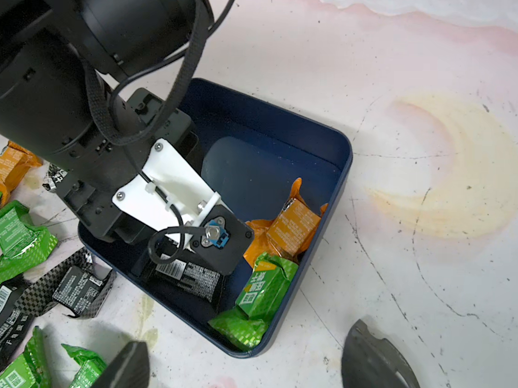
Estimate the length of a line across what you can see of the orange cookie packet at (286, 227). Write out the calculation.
Real size ≈ 7.0 cm
Edges: (247, 261), (309, 209)
Apparent size = √((309 − 247)² + (261 − 209)²) = 81 px
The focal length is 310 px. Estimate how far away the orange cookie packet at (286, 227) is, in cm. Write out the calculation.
Distance from the camera = focal length × real size ÷ apparent size = 310 × 7.0 ÷ 81 = 26.8 cm
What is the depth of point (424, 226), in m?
0.278
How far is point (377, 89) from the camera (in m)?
0.349
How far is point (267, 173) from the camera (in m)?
0.323
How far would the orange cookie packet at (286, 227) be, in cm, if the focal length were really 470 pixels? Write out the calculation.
Distance from the camera = focal length × real size ÷ apparent size = 470 × 7.0 ÷ 81 = 40.6 cm
